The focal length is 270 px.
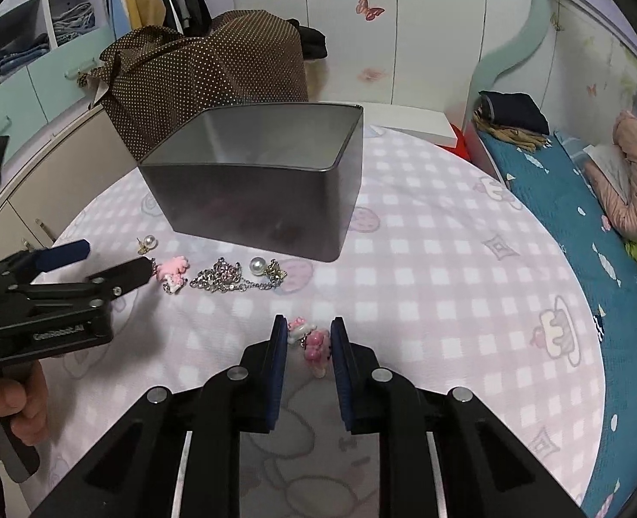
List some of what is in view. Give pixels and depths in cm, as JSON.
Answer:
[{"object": "grey metal tin", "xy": [265, 201], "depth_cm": 14.1}, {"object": "little pink charm", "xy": [315, 344], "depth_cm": 13.0}]

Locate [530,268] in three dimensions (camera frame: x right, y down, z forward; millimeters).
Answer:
(160, 7, 153)

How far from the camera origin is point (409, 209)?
195 millimetres

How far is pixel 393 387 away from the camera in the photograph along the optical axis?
0.223 ft

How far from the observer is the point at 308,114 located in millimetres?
183

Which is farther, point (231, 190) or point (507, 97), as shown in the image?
point (507, 97)

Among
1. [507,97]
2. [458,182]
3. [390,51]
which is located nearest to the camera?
[458,182]

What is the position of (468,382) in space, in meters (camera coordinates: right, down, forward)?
(0.081, 0.066, 0.115)

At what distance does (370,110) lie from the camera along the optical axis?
3.439 feet

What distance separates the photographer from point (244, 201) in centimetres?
14.6

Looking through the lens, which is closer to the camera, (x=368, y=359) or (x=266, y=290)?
(x=368, y=359)

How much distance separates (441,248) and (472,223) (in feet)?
0.14

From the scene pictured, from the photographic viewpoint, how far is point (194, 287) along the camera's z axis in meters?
0.16

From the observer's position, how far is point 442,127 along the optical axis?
3.075 feet

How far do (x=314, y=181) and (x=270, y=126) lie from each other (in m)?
0.11

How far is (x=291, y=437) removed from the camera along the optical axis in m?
0.11

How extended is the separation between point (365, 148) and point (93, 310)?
0.26 m

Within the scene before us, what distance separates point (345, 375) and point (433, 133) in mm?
1073
